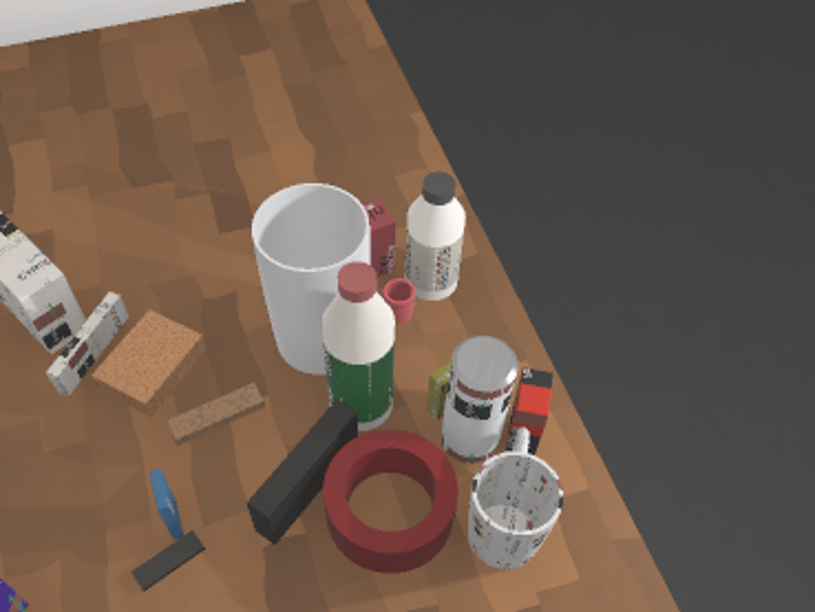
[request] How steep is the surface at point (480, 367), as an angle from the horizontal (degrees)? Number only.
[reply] 0
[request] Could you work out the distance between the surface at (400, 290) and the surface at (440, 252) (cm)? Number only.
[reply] 6.5
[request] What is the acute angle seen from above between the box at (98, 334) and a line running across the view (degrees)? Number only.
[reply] 67
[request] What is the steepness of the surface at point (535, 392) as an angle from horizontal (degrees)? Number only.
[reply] 0
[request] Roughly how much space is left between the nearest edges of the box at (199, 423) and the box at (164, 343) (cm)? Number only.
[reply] 2.0
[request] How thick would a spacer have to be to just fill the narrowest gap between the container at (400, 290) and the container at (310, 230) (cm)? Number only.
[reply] 2.1
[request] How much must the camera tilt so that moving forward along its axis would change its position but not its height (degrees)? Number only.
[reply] 53
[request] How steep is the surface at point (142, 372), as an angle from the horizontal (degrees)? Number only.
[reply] 0
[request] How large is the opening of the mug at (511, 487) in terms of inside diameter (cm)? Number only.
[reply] 6.4
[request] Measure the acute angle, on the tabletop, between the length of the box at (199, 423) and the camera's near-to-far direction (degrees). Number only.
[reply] 58
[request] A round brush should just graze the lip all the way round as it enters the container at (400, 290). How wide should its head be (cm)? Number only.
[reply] 2.5
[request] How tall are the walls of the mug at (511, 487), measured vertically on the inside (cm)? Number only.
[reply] 8.6
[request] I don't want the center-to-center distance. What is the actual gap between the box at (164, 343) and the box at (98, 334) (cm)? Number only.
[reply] 2.1
